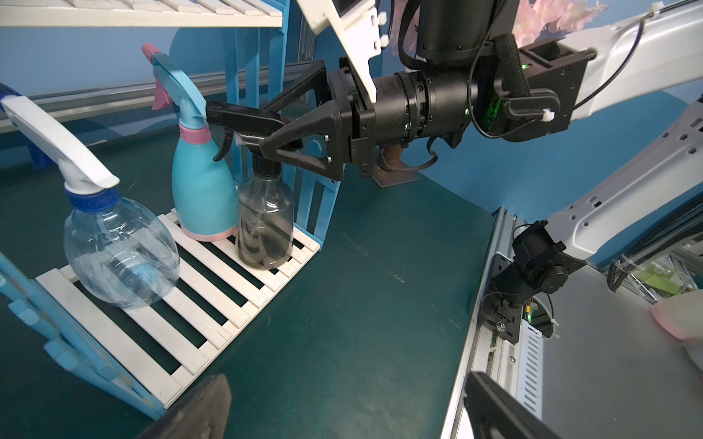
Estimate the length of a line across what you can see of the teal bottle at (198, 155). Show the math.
True span ≈ 19.5 cm
Edges: (185, 74), (212, 241)
Apparent span = √((212 − 185)² + (241 − 74)²) = 169 px
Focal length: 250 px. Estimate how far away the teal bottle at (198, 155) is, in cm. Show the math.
Depth = focal length × true span ÷ apparent span = 250 × 19.5 ÷ 169 = 28.8 cm
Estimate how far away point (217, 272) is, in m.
0.333
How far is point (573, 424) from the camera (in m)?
0.351
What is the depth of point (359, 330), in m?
0.348
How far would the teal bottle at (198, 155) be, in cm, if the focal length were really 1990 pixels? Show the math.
Depth = focal length × true span ÷ apparent span = 1990 × 19.5 ÷ 169 = 229.6 cm
